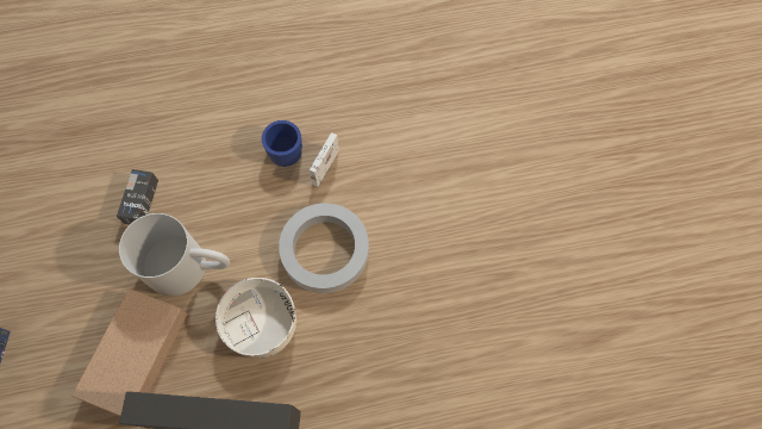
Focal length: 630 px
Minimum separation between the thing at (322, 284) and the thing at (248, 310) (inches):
0.7
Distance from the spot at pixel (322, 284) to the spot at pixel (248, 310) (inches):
3.7
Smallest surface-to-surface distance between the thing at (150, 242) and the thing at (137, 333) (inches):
0.4
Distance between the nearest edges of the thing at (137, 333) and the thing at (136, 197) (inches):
3.4
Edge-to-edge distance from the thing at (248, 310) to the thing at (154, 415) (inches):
2.1
